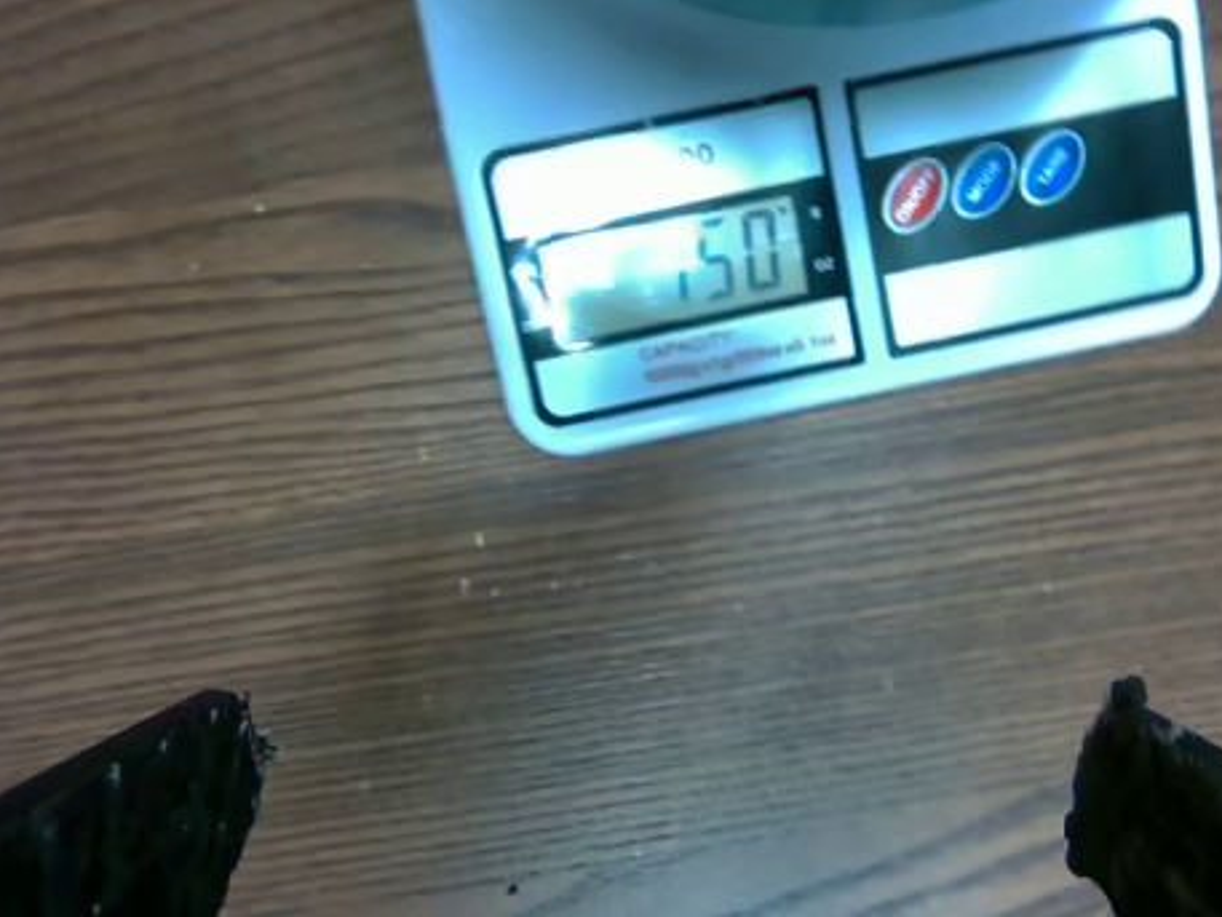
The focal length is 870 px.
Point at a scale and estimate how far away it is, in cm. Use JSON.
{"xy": [835, 167], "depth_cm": 17.4}
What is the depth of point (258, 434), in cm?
19.2
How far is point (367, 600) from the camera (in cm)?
19.4
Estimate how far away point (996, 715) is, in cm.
19.8
